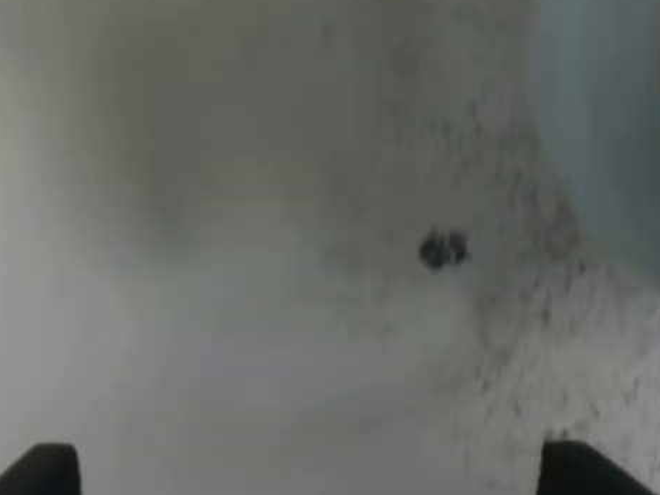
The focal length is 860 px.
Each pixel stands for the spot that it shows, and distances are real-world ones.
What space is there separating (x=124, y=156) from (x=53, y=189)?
1.9cm

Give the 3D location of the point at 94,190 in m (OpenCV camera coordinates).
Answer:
(-0.052, -0.013, 0.189)

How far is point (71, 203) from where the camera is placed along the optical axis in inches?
7.50

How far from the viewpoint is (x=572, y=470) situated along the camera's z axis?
0.111 metres

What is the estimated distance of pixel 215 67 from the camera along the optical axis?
18.0 centimetres

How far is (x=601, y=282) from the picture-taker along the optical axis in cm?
17.0

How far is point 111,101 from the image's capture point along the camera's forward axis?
186 mm

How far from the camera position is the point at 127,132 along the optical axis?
18.6 centimetres

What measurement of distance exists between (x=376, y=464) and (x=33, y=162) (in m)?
0.101

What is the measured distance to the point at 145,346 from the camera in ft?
0.629

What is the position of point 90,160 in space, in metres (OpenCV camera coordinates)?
(-0.053, -0.019, 0.188)

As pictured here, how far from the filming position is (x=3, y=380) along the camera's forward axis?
0.200m

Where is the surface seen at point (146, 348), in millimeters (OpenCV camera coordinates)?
(-41, 23, 192)

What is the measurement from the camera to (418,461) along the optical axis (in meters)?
0.183
